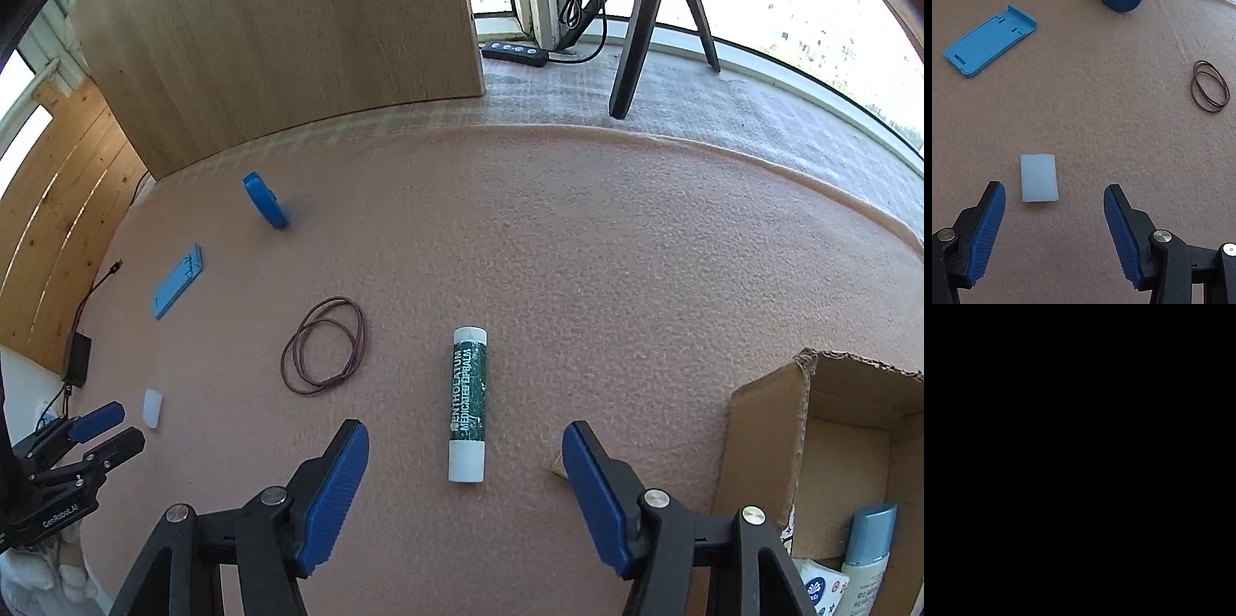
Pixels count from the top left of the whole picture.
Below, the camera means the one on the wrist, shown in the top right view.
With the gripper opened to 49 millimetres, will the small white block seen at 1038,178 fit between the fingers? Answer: yes
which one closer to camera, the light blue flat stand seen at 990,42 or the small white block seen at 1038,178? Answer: the small white block
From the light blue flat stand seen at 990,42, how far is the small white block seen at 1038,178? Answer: 117 millimetres
